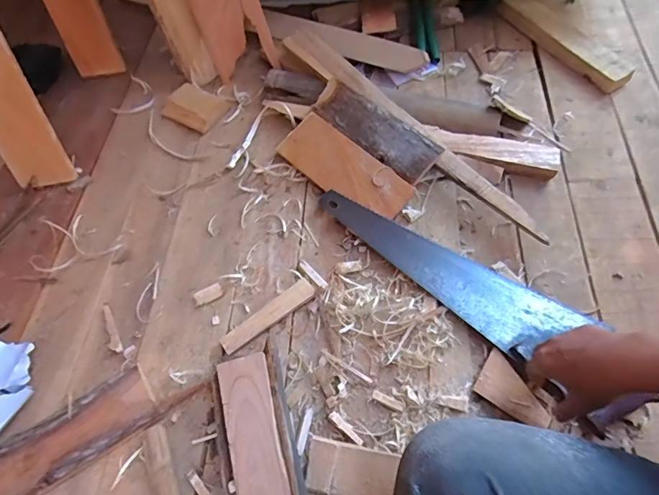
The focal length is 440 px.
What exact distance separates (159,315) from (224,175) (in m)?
0.267

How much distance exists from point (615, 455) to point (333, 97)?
2.112 feet

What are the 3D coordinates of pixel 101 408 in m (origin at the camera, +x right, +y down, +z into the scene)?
(-0.295, 0.208, 0.570)

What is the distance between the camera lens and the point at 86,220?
73.7 cm

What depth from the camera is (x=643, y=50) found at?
858mm

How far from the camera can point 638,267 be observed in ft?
2.098

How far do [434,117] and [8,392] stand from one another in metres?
0.758

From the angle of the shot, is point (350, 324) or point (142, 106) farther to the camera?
point (142, 106)

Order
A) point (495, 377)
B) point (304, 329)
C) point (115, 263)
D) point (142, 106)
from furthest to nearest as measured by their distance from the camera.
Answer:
point (142, 106), point (115, 263), point (304, 329), point (495, 377)

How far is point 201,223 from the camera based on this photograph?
2.409 feet

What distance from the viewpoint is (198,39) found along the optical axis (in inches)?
33.33

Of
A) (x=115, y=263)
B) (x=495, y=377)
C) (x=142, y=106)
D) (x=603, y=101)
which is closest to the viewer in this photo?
(x=495, y=377)

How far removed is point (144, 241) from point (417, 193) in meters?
0.456

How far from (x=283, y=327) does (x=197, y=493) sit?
0.750ft

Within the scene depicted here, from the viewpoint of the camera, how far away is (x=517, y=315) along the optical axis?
60.0 cm

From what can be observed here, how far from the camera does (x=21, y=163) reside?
734mm

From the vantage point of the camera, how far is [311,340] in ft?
2.033

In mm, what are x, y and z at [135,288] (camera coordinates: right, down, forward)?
(-300, 64, 681)

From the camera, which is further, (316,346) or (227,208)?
(227,208)

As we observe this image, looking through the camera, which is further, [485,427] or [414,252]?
[414,252]

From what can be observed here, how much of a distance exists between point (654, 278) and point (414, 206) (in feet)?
1.162

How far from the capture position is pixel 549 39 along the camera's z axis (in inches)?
34.00

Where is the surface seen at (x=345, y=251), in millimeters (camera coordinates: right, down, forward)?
(25, 6, 687)
